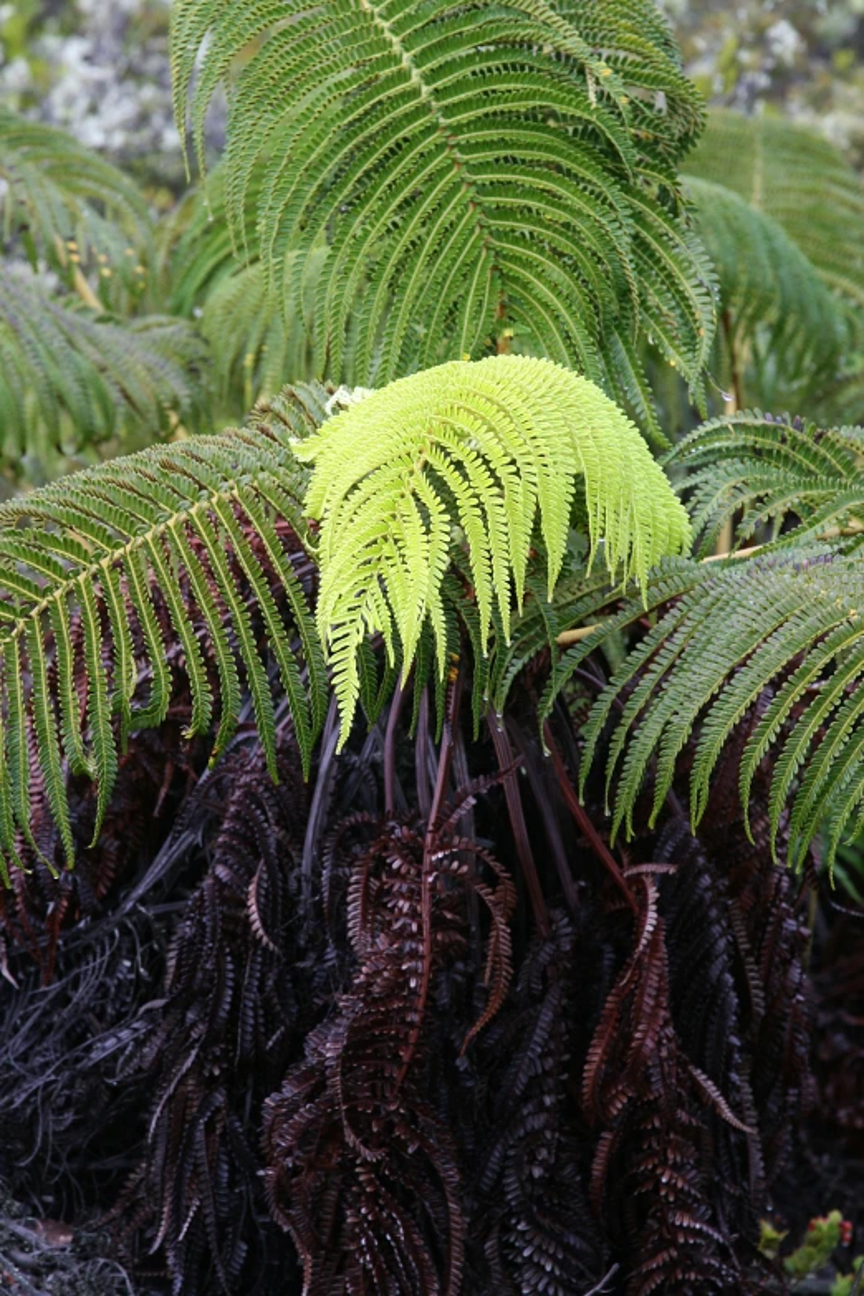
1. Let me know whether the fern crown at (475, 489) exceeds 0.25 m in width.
Yes.
